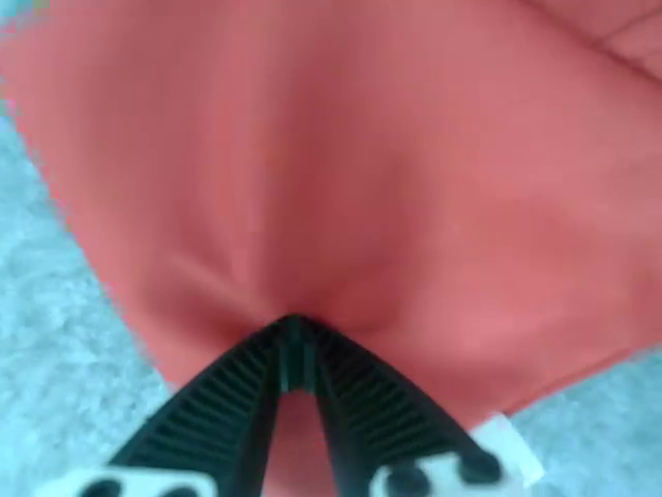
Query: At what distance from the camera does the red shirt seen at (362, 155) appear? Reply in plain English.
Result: Its depth is about 0.114 m.
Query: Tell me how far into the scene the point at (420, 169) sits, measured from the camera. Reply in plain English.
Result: About 0.114 m.
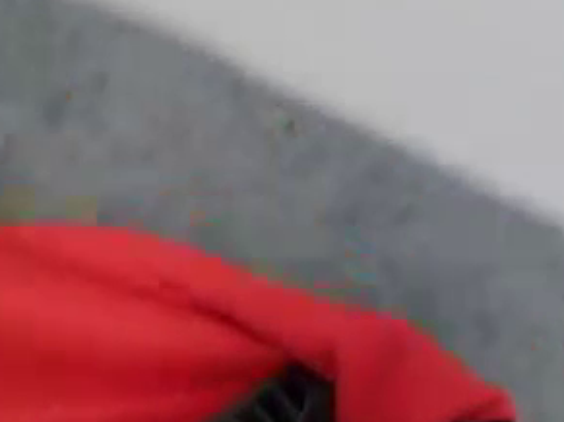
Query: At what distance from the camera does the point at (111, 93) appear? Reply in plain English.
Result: Its depth is about 0.325 m.
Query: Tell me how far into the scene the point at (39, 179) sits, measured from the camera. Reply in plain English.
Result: About 0.299 m.
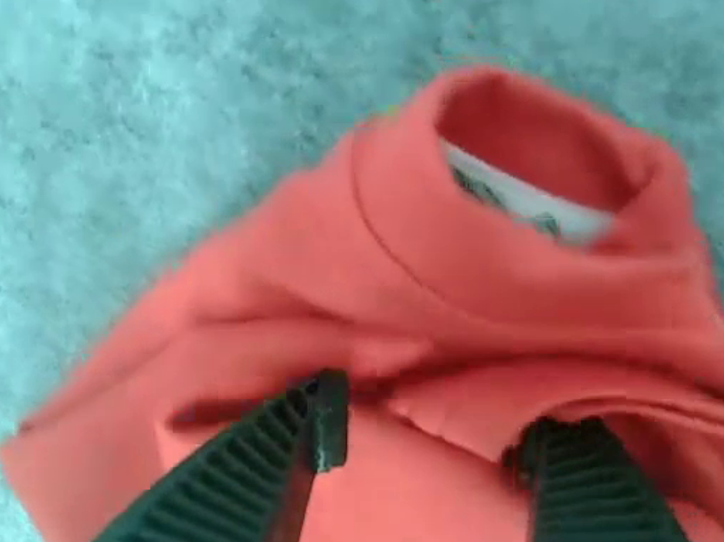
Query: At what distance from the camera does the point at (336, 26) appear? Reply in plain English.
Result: Its depth is about 0.133 m.
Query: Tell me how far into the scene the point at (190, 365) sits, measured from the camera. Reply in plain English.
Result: About 0.134 m.
